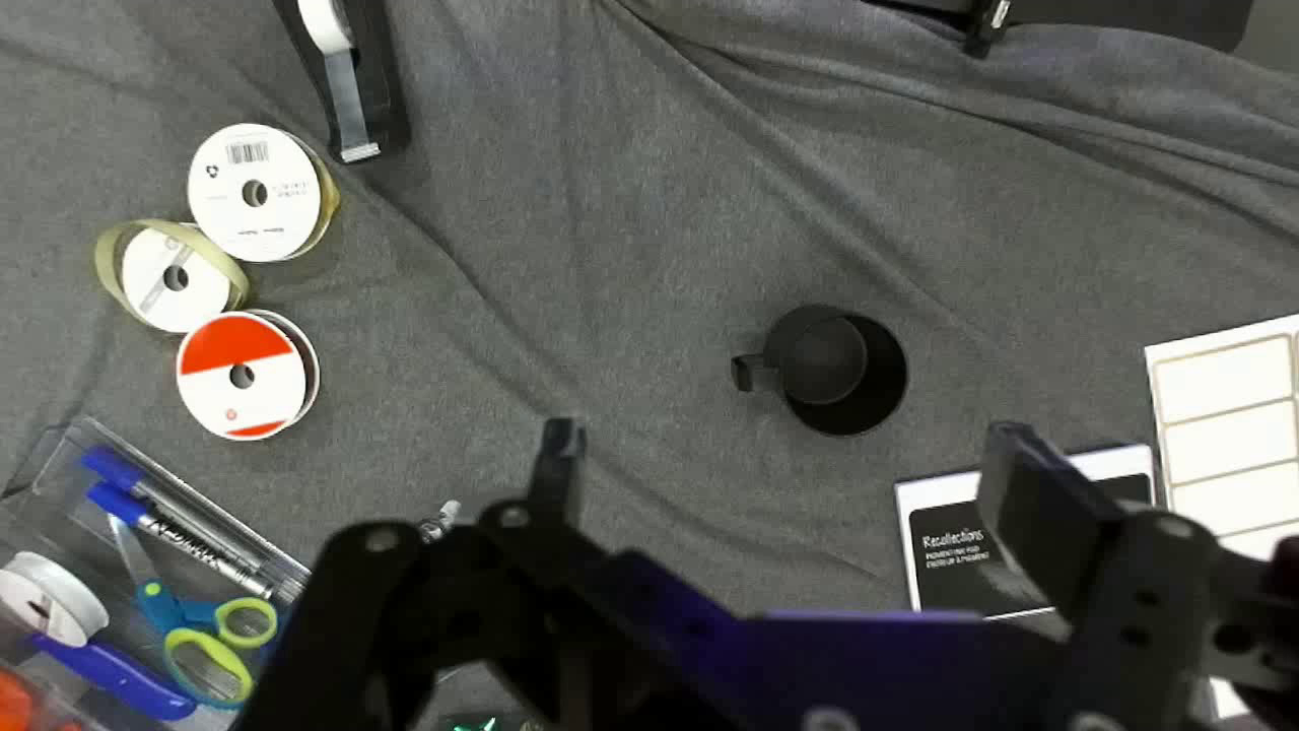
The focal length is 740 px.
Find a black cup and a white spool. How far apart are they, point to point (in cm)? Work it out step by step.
Black cup: at (832, 361), depth ≈ 56.6 cm
White spool: at (246, 358), depth ≈ 56.5 cm
Offset across the image ≈ 44.5 cm
Depth offset = 56.6 - 56.5 = 0.1 cm
Total distance = √(offset across the image² + depth offset²) = √(44.5² + 0.1²) = 44.5 cm
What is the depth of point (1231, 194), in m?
0.550
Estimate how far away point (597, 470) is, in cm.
60.6
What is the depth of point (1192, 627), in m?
0.086
